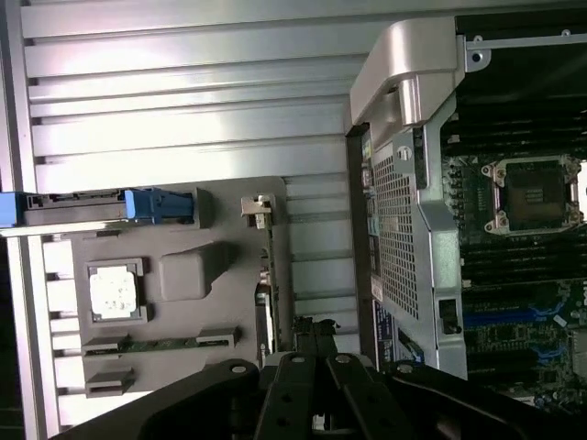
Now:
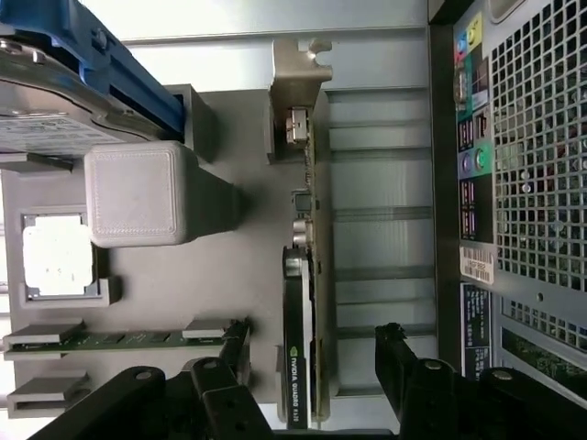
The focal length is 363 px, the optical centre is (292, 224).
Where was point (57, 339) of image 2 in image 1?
[116, 346]
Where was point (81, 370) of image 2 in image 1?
[128, 366]
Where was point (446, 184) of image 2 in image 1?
[360, 237]
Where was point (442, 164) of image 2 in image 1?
[357, 224]
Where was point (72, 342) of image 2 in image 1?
[125, 348]
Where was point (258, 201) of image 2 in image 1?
[240, 250]
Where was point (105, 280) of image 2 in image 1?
[144, 307]
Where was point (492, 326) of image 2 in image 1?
[394, 326]
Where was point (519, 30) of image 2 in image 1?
[383, 161]
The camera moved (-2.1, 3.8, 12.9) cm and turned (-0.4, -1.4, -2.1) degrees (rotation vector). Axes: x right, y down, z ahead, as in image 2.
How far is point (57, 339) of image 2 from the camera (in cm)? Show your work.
Match in image 1: (116, 346)
Lens distortion: small
Without the rotation = (116, 346) rotated by (0.4, 1.4, 2.1) degrees = (123, 336)
Shift in x = 123 - 57 = 66 px
Pixels from centre = 123 - 292 = -169 px
Depth = (focal length * move right - pixels from centre * move ahead) / shift = (363 * (-2.1) - (-169) * 12.9) / 66 = (-762.3 - (-2180.1)) / 66 = 1417.8 / 66 = 21.5 cm
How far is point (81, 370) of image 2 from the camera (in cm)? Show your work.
Match in image 1: (128, 366)
Lens distortion: small
Without the rotation = (128, 366) rotated by (0.4, 1.4, 2.1) degrees = (134, 356)
Shift in x = 134 - 81 = 53 px
Pixels from centre = 134 - 292 = -158 px
Depth = (focal length * move right - pixels from centre * move ahead) / shift = (363 * (-2.1) - (-158) * 12.9) / 53 = (-762.3 - (-2038.2)) / 53 = 1275.9 / 53 = 24.1 cm
